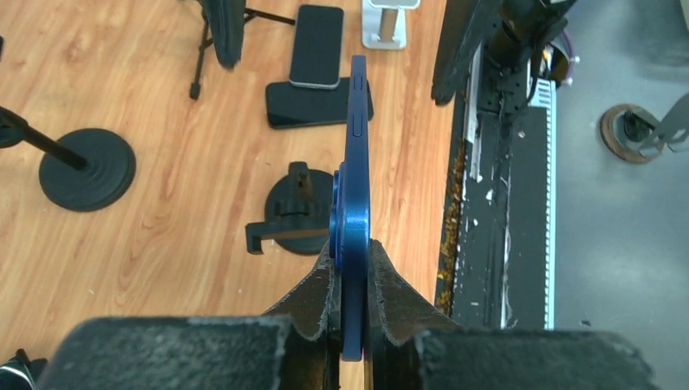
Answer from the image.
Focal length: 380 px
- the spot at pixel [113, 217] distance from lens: 481 mm
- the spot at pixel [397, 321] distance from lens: 72 mm
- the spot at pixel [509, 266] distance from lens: 470 mm
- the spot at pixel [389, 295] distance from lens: 89 mm
